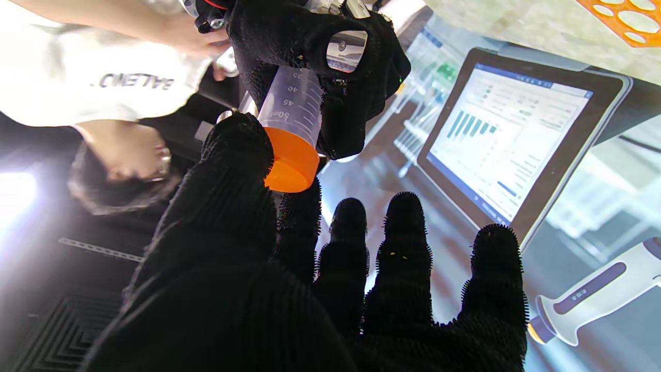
depth of pixel (56, 220)
[a] 596 mm
[b] 5029 mm
[c] 2471 mm
[d] 1214 mm
[c] 2471 mm
distance camera pixel (483, 25)
[a] 164 mm
[b] 645 mm
[c] 325 mm
[b] 645 mm
How far apart, point to point, are pixel (87, 263) and pixel (598, 356)?
[a] 4500 mm
[b] 6843 mm
[c] 10405 mm
[d] 2960 mm
[d] 2960 mm
What is the distance between the camera and pixel (649, 285)?
[a] 388 mm
[b] 111 mm
[c] 208 mm
[a] 388 mm
Does the camera see pixel (352, 168) from a shorter distance than pixel (87, 263)?
[a] No
[b] Yes
[b] Yes
Straight-line distance, pixel (352, 168) to pixel (483, 25)?
[a] 1224 mm
[b] 588 mm
[b] 588 mm
Judge whether pixel (100, 225) lies more than 1700 mm away from the camera.
[a] No
[b] Yes
[b] Yes
